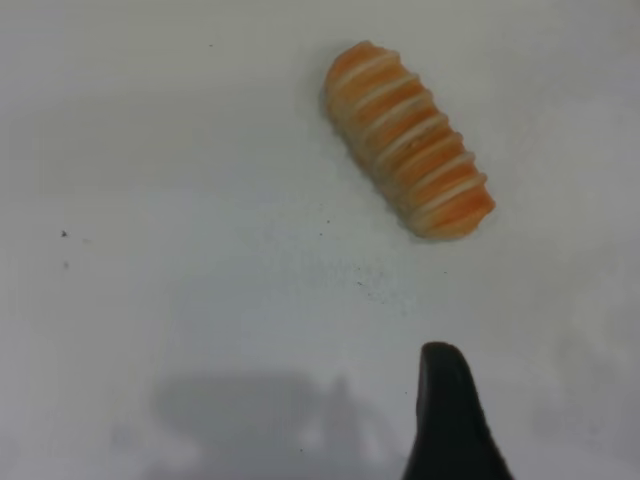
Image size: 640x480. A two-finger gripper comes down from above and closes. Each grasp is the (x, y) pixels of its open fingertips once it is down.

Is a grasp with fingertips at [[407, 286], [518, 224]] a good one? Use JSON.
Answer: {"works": false, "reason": "slips"}

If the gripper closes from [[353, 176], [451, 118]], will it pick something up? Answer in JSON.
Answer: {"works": true}

